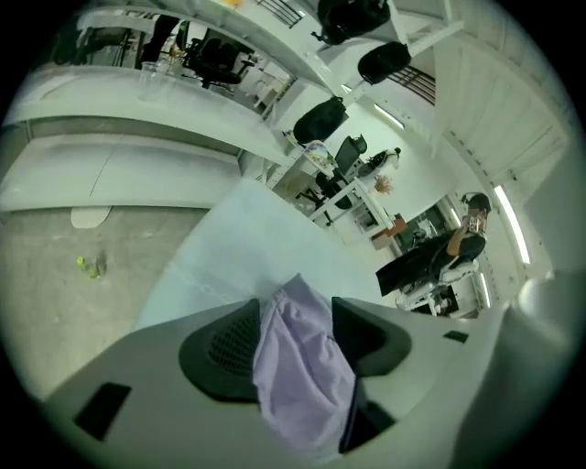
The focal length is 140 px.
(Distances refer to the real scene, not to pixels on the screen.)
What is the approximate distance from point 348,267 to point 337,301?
1.084ft

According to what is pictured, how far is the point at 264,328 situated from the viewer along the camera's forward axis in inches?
6.03

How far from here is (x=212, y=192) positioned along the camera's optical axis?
0.789 metres

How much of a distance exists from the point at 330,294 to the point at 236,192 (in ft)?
0.950

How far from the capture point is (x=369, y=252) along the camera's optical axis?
2762 mm

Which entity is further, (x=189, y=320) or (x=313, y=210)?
(x=313, y=210)

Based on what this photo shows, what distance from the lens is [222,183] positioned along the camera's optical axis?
2.863 feet

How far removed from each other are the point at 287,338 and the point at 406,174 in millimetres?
4507

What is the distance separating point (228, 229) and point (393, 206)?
431.8cm

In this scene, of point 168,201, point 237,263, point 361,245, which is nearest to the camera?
point 237,263

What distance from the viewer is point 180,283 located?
0.125 metres

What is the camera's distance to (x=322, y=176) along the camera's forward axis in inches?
63.57

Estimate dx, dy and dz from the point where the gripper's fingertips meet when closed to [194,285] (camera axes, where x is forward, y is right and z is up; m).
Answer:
(0.025, -0.123, -0.008)

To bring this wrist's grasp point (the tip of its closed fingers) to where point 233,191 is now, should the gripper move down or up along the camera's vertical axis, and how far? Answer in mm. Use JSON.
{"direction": "up", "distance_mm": 132}

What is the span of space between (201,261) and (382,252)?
438.9 centimetres

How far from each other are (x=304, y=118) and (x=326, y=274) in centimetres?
59.8

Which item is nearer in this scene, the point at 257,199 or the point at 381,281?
the point at 257,199

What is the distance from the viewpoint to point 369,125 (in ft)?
10.469

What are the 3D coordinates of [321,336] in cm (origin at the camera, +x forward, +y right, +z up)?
(20.2, 5.0, -18.0)

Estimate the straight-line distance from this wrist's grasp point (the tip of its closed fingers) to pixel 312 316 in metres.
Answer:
0.142

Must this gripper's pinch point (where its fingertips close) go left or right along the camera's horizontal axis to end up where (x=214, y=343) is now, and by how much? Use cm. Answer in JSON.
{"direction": "left", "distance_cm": 4.8}

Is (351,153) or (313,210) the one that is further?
(313,210)

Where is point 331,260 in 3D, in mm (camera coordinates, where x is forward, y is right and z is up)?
(356, 104, -74)

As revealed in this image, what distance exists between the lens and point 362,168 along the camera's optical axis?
3.105 metres

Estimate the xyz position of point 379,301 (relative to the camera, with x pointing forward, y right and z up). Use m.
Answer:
(0.429, 0.321, -0.257)

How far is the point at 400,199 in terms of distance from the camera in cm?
316.9

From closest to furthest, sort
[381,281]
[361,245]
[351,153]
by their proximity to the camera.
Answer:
[381,281]
[351,153]
[361,245]
